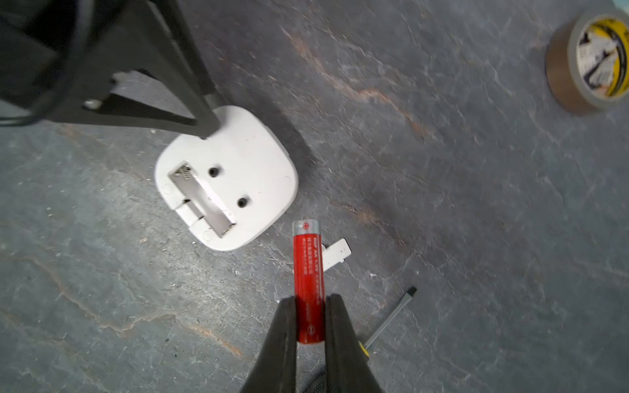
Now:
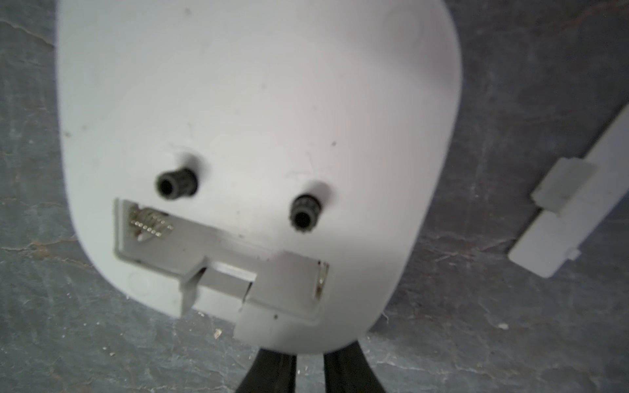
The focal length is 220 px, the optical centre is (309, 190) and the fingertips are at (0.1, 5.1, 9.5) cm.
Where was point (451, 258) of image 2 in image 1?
[274, 260]
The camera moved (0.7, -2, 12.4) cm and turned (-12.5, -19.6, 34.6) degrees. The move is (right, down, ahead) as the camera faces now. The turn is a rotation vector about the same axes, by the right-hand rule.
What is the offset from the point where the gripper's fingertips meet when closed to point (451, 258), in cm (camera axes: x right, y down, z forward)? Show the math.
Same point in image 1: (274, 260)
Lens distortion: small
Corrected for the turn = (274, 260) rotated by (12.5, 19.6, -34.6) degrees = (377, 199)
Shift in x = 377 - 451 = -74 px
Pixels from centre = 377 - 309 = 68 px
Depth = (focal length * move right - pixels from centre * move ahead) / shift = (220 * 0.7 - 68 * 12.4) / (-74) = (154 - 843.2) / (-74) = -689.2 / (-74) = 9.3 cm
Right of the camera ~ 6.0 cm
Down from the camera ~ 2.7 cm
From the fingertips = (right, down, depth) - fingertips = (6.0, 2.7, 9.3) - (0.1, 5.1, 9.5) = (5.9, -2.4, -0.2) cm
Would the fingertips close on that exact spot? no
